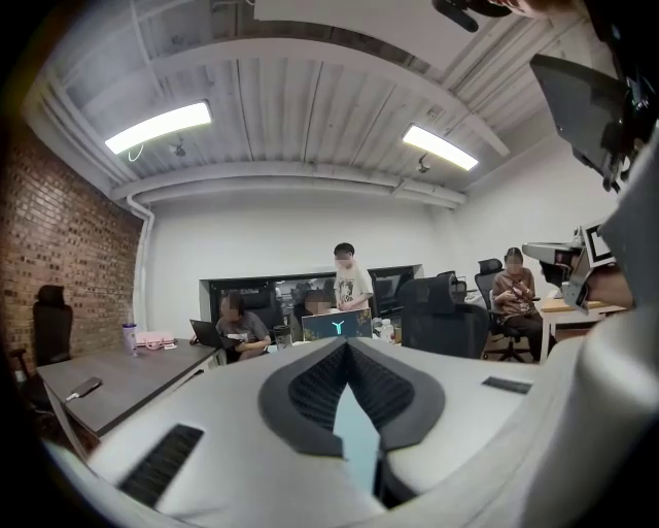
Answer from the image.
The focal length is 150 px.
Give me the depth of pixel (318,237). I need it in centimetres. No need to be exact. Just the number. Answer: 207
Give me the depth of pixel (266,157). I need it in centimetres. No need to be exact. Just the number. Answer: 167
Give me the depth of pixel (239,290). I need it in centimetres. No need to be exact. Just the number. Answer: 186
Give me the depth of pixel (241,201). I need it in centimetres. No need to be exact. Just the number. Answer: 187
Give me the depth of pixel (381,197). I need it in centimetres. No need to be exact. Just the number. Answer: 244
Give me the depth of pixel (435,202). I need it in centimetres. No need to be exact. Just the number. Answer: 214
